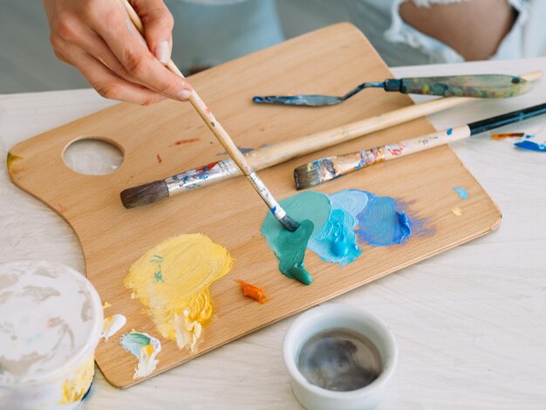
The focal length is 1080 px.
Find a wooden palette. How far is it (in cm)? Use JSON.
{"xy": [236, 198], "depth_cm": 81.6}
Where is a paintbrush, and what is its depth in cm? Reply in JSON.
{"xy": [285, 151], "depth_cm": 83.2}
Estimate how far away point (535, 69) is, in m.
0.929
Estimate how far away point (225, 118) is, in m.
0.877
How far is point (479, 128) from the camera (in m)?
0.857
